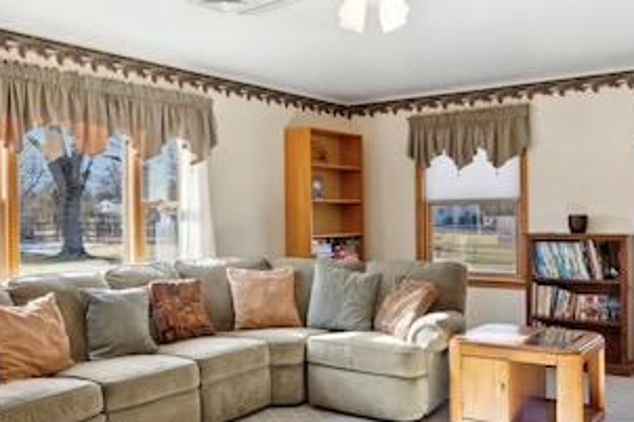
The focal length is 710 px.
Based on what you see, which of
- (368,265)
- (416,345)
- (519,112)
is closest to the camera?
(416,345)

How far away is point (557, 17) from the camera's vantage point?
4.31 meters

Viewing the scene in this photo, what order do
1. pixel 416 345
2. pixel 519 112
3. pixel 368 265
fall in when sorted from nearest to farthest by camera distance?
pixel 416 345 < pixel 368 265 < pixel 519 112

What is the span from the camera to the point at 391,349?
14.0 feet

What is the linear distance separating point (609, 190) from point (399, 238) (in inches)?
75.9

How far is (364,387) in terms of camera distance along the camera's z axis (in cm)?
435

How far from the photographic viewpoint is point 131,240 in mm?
5032

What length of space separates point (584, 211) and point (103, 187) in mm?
3827

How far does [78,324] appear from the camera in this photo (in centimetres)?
404

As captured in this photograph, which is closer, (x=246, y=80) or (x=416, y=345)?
(x=416, y=345)

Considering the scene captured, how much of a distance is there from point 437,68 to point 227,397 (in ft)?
10.0

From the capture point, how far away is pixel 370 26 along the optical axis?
14.5ft

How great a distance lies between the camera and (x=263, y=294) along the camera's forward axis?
16.4ft

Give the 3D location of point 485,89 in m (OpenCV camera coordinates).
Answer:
(1.48, -1.07, 6.37)

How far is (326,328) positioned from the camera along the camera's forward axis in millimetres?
4924

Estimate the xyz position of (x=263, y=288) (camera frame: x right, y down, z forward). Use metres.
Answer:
(-0.39, 0.55, 5.01)

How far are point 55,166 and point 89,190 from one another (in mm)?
292

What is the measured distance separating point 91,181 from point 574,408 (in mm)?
3285

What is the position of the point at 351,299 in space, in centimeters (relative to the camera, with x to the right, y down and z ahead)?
(23, 61, 491)

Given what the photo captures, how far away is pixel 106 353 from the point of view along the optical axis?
4.01m

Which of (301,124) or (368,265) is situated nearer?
(368,265)

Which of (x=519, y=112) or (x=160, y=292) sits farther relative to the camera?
(x=519, y=112)

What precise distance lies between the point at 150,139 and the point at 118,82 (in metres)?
0.46
